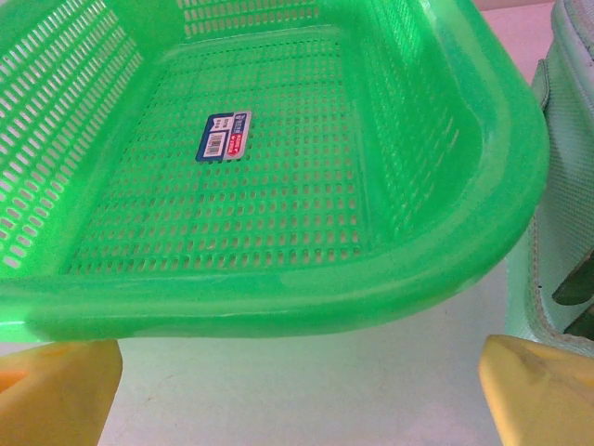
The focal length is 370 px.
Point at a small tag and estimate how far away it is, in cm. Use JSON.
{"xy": [224, 141], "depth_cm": 26.6}
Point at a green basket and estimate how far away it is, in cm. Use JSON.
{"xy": [386, 180], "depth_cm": 20.4}
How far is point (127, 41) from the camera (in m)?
0.335
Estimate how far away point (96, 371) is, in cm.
8.5
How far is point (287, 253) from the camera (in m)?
0.197
